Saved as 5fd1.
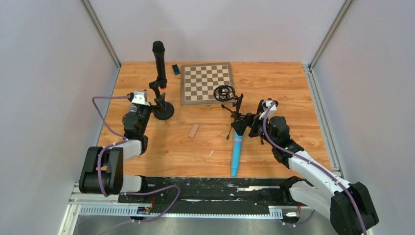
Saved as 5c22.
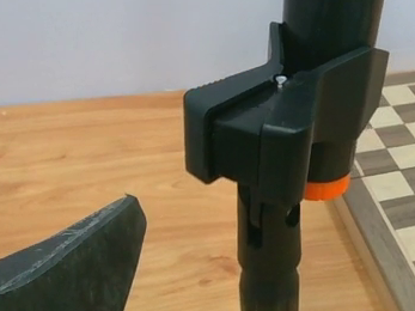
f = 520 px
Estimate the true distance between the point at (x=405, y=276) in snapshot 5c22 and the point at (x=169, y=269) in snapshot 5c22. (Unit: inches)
6.6
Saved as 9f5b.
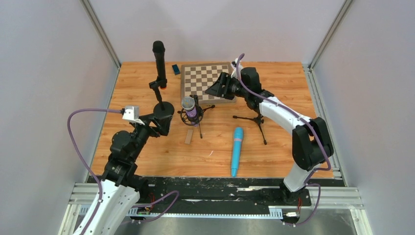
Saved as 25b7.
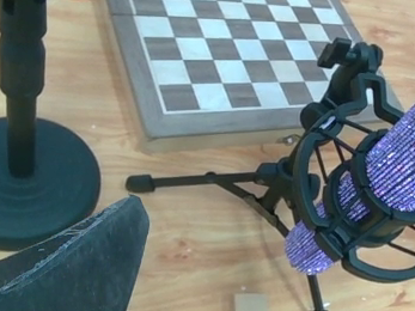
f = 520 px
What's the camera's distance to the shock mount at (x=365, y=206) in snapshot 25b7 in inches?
9.8
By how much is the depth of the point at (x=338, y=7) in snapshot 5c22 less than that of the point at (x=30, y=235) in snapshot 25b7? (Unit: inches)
8.4
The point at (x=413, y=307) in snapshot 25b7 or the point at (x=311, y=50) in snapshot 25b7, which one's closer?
point at (x=413, y=307) in snapshot 25b7
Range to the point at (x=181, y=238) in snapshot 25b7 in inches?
16.4
